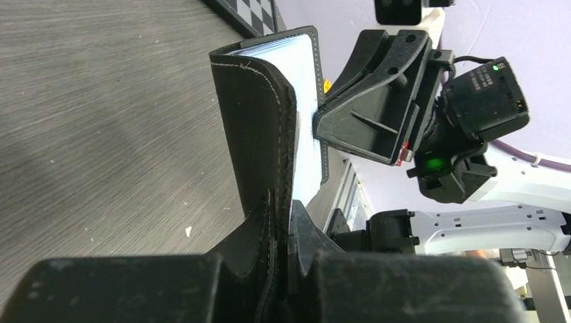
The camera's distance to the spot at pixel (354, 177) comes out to 83.9 cm.
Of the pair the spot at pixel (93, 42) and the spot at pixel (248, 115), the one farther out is the spot at pixel (93, 42).
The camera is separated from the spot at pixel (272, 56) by 14.8 cm.
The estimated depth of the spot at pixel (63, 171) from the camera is 22.4 cm.
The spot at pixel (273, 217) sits 11.6 cm from the camera.
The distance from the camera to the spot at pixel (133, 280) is 3.2 cm.
